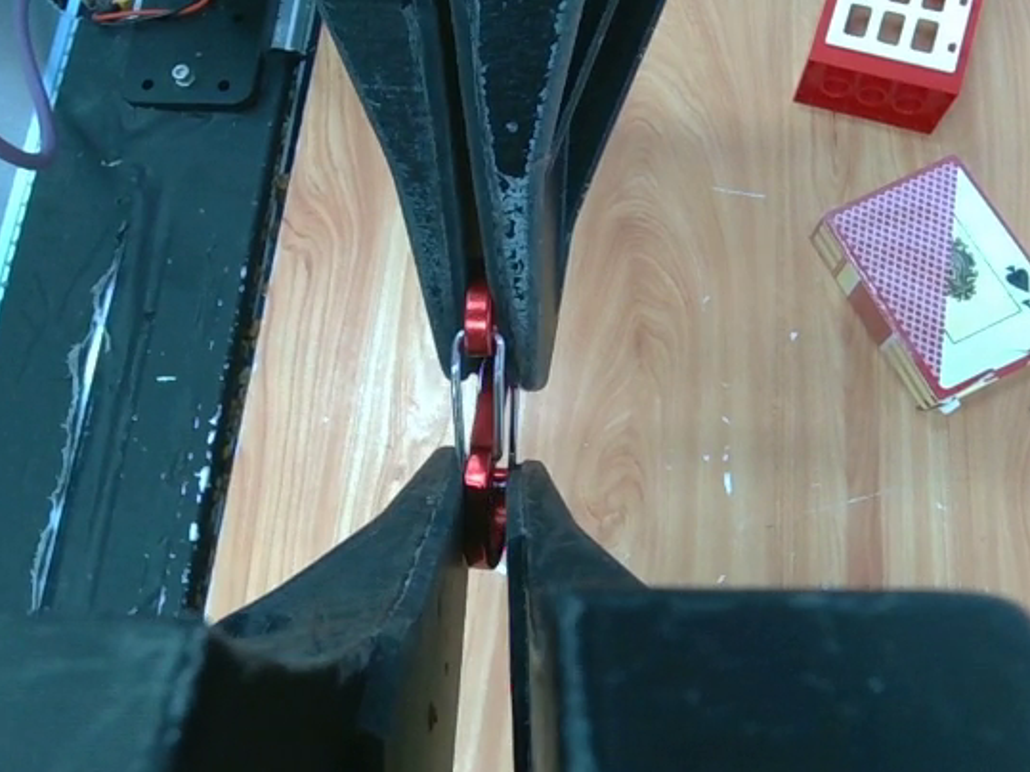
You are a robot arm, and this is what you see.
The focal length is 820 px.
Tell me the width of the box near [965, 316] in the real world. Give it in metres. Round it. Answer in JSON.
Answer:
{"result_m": 0.07}
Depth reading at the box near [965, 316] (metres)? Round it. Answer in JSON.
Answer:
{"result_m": 0.32}
